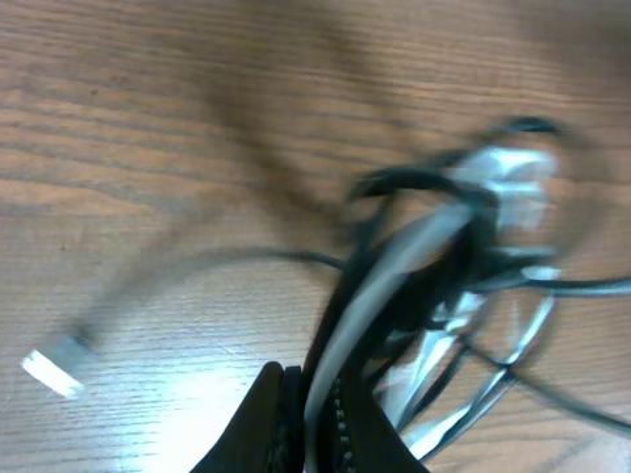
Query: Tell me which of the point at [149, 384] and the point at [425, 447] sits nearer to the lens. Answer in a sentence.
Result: Out of the point at [149, 384] and the point at [425, 447], closest to the camera is the point at [149, 384].
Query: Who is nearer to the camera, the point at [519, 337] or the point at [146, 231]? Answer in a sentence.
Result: From the camera's viewpoint, the closer of the point at [519, 337] and the point at [146, 231] is the point at [146, 231].
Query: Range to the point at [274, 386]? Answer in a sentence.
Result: The point at [274, 386] sits 8 cm from the camera.
